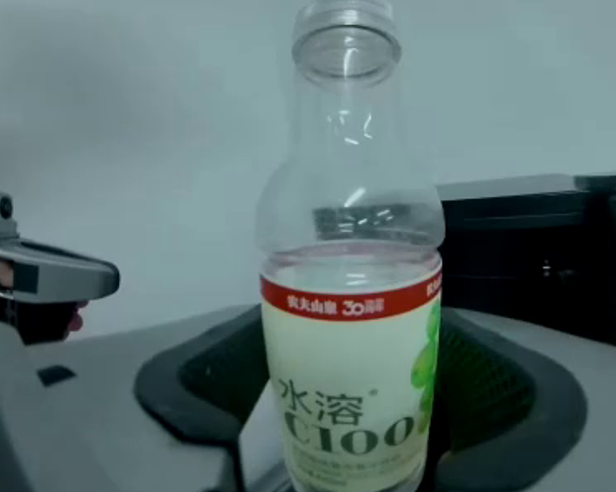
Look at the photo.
[request] depth from camera for the bottle
[reply] 0.064 meters
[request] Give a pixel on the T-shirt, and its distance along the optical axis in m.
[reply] not found
